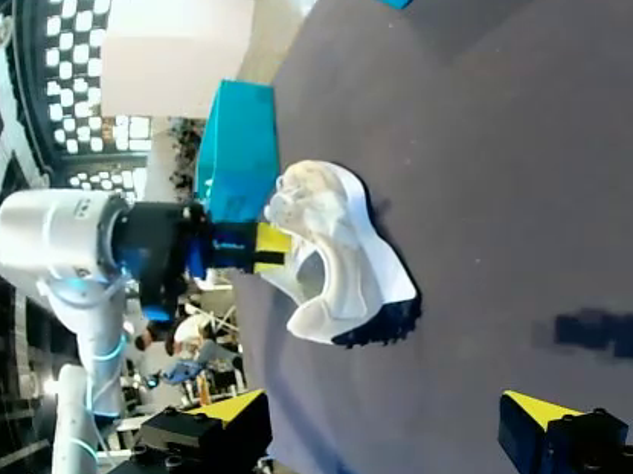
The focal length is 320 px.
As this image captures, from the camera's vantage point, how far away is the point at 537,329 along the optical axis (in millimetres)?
186

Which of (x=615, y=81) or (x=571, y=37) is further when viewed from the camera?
(x=571, y=37)

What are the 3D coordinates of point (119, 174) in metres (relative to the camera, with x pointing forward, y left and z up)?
(6.028, 4.387, 1.481)

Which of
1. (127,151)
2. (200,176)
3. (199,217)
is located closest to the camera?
(199,217)

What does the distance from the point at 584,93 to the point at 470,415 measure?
290mm

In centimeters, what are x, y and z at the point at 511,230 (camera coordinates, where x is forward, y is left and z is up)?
(21.3, -14.7, 0.8)

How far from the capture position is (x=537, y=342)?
184mm

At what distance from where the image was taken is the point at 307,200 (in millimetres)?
360

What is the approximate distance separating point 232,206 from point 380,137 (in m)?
0.463

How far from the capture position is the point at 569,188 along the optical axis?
0.553 feet

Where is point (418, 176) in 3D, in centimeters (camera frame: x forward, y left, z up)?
(30.8, -10.0, 6.3)

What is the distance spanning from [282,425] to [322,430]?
0.252 m

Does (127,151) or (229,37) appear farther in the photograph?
(127,151)

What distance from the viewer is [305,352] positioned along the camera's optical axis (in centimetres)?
54.9

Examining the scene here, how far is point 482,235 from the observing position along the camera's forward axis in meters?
0.237

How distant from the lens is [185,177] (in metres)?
6.894

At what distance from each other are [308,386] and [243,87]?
699 millimetres

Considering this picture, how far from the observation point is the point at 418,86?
30.9 cm

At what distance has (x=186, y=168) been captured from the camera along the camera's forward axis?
6879 mm

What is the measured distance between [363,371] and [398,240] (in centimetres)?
18.1

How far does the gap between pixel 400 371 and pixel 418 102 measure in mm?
295

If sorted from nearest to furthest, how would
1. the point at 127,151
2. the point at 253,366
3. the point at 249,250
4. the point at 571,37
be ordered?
1. the point at 571,37
2. the point at 249,250
3. the point at 253,366
4. the point at 127,151

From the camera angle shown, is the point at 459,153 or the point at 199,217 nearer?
the point at 459,153
